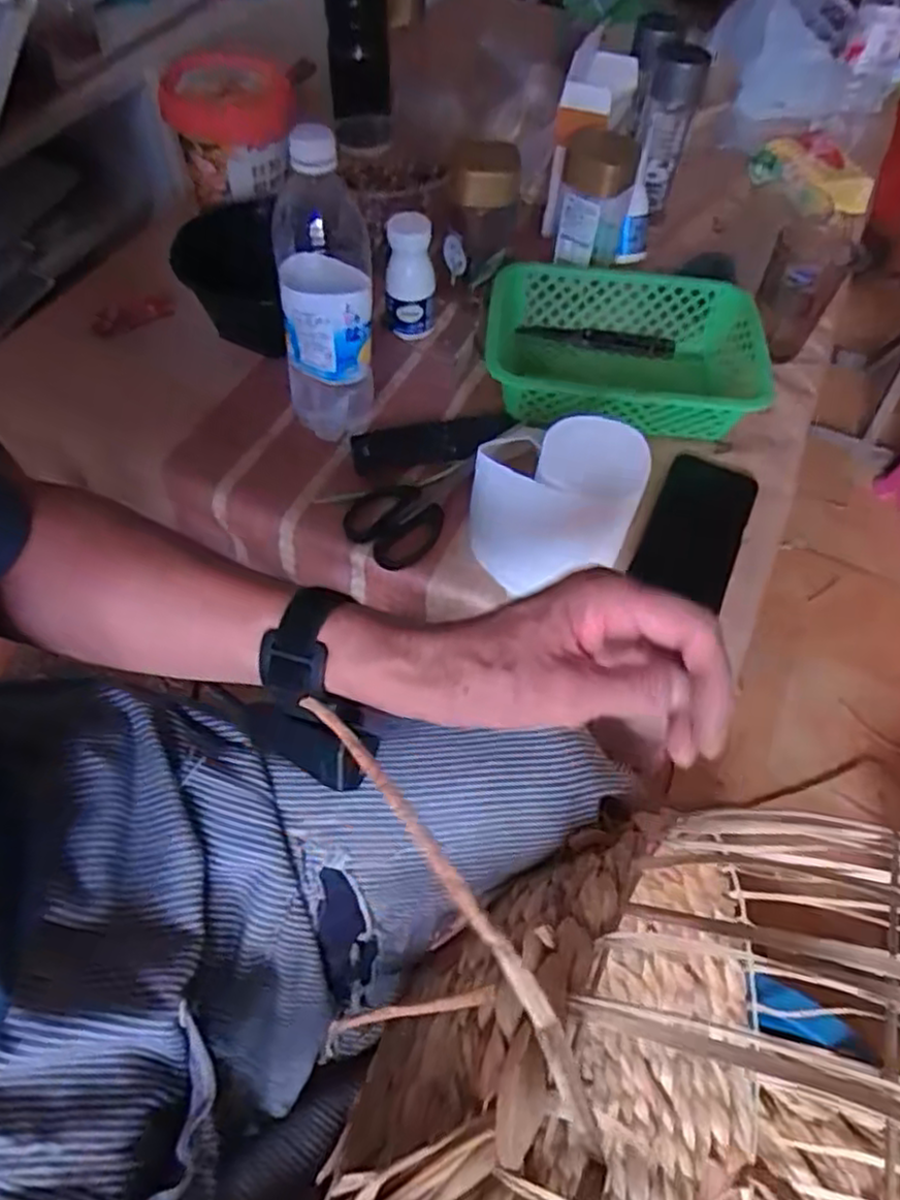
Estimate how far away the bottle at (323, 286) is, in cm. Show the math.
Edges: (306, 123), (344, 438)
Real size ≈ 25.2 cm
Size in the image = √((344 - 306)² + (438 - 123)²) = 317 px
Focal length ≈ 730 px
Depth = focal length · real size / size in the image = 730 · 25.2 / 317 = 58.0 cm
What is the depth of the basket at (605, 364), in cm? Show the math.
Edges: (484, 337), (772, 368)
Real size ≈ 27.5 cm
Size in the image = √((772 - 484)² + (368 - 337)²) = 290 px
Depth = focal length · real size / size in the image = 730 · 27.5 / 290 = 69.2 cm
